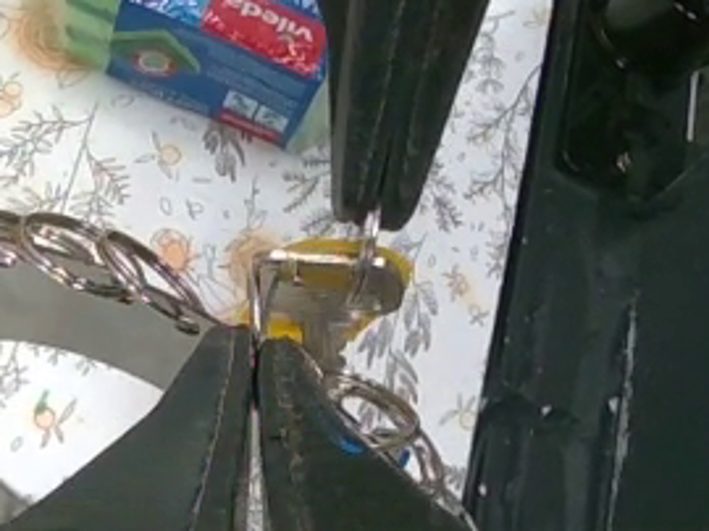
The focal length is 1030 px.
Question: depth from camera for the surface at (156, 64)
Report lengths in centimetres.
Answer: 44 centimetres

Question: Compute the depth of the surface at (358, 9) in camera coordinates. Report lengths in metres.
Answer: 0.13 metres

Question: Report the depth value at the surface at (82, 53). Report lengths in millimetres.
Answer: 453 millimetres

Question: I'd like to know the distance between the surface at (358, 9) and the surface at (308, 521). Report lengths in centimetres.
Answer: 8 centimetres

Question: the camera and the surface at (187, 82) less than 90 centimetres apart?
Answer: yep

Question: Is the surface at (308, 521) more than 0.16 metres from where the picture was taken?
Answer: nope

